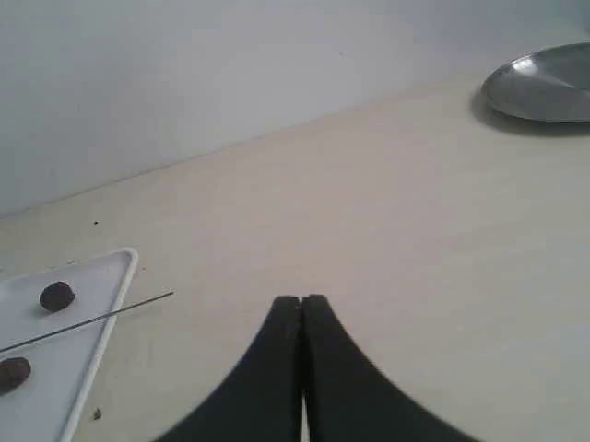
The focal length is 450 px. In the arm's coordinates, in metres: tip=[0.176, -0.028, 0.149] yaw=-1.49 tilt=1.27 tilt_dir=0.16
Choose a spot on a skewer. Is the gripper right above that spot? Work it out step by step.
Skewer: at (93, 319)
Going straight down, the gripper lands: below the image
Error right in the image ≈ -0.235 m
Error up in the image ≈ 0.189 m
Image right, in the arm's axes = (cos(yaw), sin(yaw)) = (cos(-1.49), sin(-1.49)) = (0.081, -0.997)
Image up, in the arm's axes = (-sin(yaw), cos(yaw)) = (0.997, 0.081)
Move = error right × image right + error up × image up = -0.235 × (0.081, -0.997) + 0.189 × (0.997, 0.081) = (0.169, 0.250) m
Goal = tip + move = (0.176, -0.028) + (0.169, 0.250) = (0.345, 0.222) m
Length of the move = √(0.169² + 0.250²) = 0.302 m
Lined up (within 0.02 m)? 0.302 ≥ 0.02, so no
